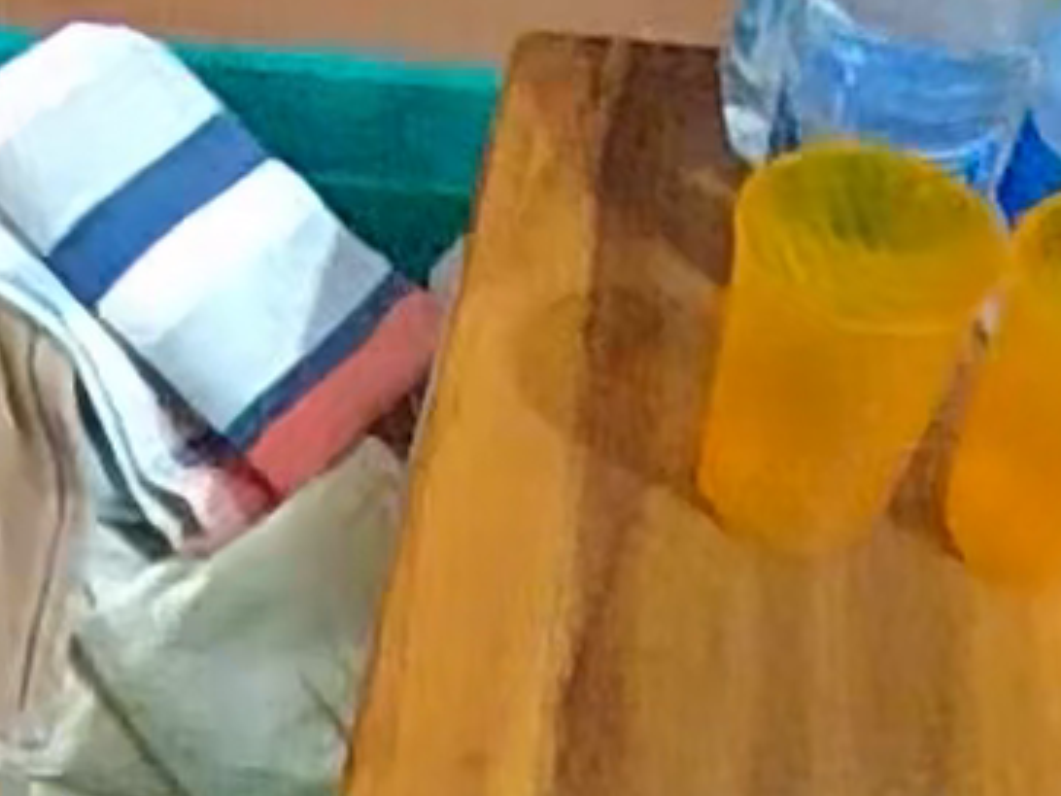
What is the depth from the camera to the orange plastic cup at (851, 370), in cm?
55.1
